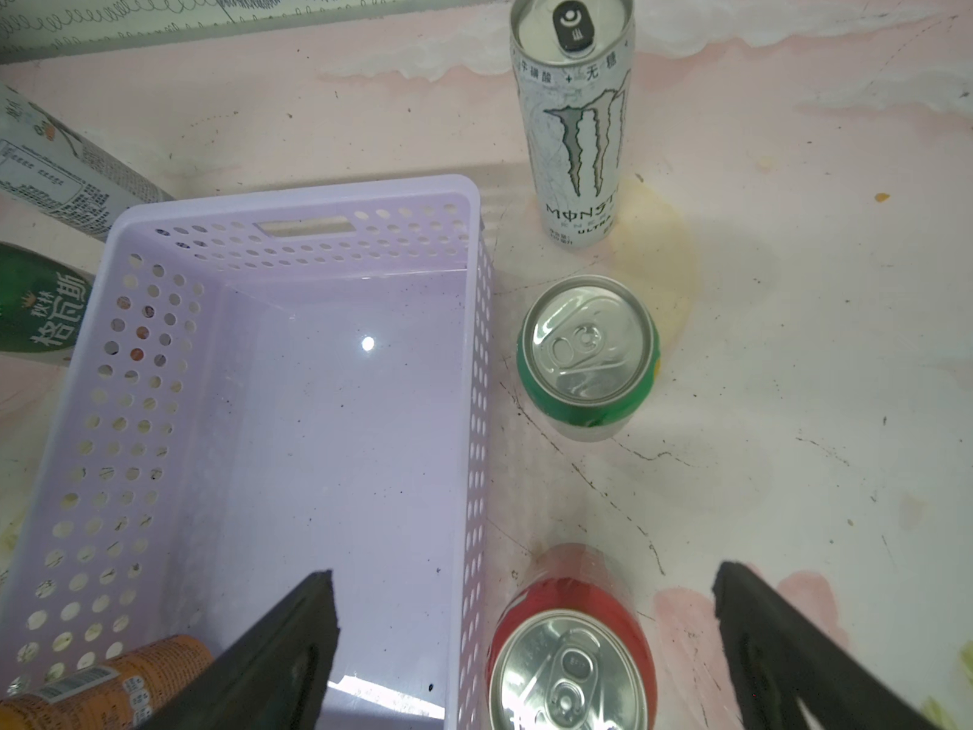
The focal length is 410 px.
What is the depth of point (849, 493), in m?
0.244
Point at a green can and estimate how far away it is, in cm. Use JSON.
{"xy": [587, 345], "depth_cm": 17.3}
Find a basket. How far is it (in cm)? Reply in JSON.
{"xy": [267, 444], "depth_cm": 30.6}
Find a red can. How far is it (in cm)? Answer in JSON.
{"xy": [571, 662], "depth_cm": 14.5}
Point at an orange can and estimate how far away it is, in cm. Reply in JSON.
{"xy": [112, 693], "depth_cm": 21.5}
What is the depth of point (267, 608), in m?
0.276
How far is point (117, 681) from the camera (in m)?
0.221
